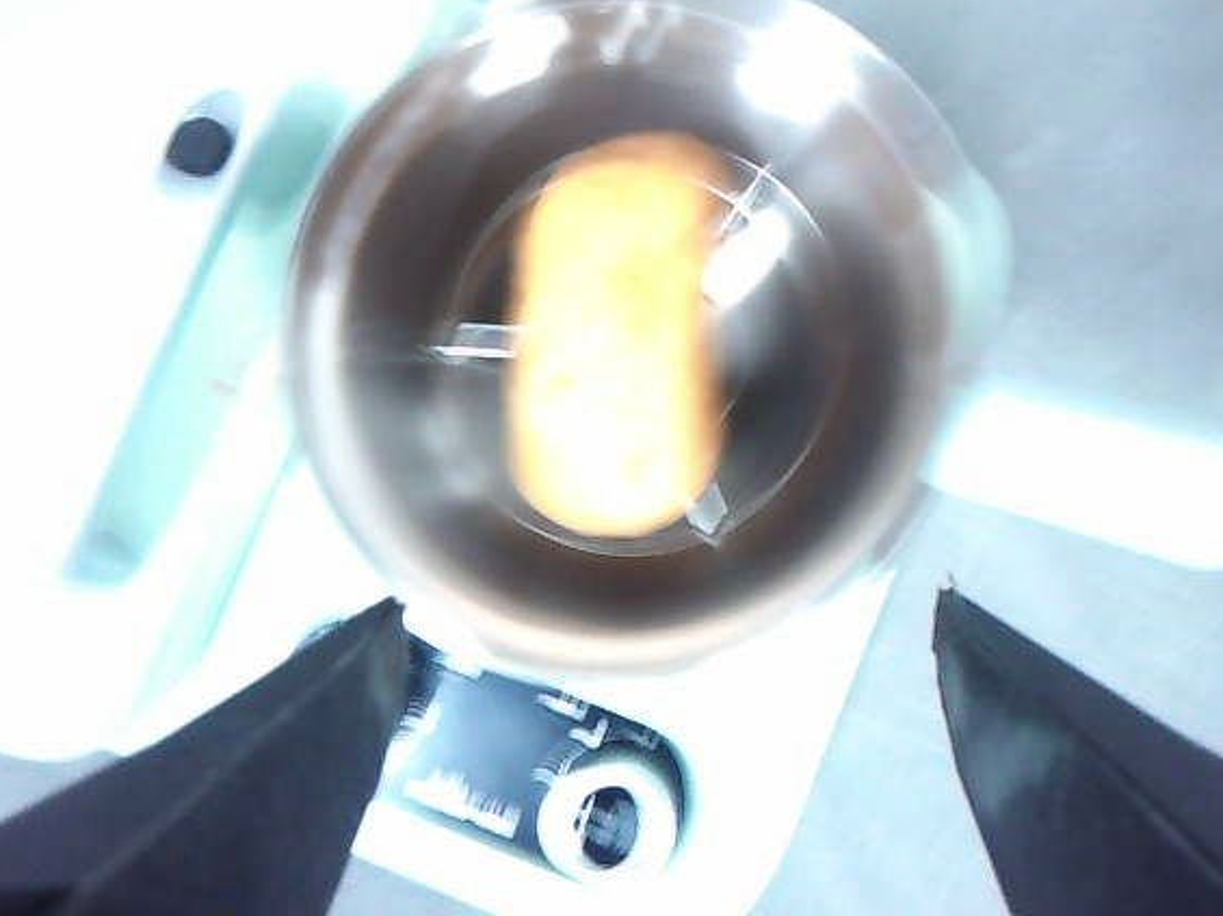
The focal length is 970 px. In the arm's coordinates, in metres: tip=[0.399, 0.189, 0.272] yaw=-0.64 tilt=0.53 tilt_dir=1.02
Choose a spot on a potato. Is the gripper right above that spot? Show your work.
Potato: at (615, 406)
Going straight down, the gripper lands at: (691, 591)
Error right in the picture ≈ -0.018 m
Error up in the picture ≈ 0.043 m
Picture right, in the arm's axes = (cos(yaw), sin(yaw)) = (cos(-0.64), sin(-0.64)) = (0.802, -0.597)
Picture up, in the arm's axes = (-sin(yaw), cos(yaw)) = (0.597, 0.802)
Move = error right × picture right + error up × picture up = -0.018 × (0.802, -0.597) + 0.043 × (0.597, 0.802) = (0.011, 0.045) m
New position = tip + move = (0.399, 0.189) + (0.011, 0.045) = (0.410, 0.234) m
Distance to move = √(0.011² + 0.045²) = 0.046 m
Lined up (within 0.02 m)? 0.046 ≥ 0.02, so no
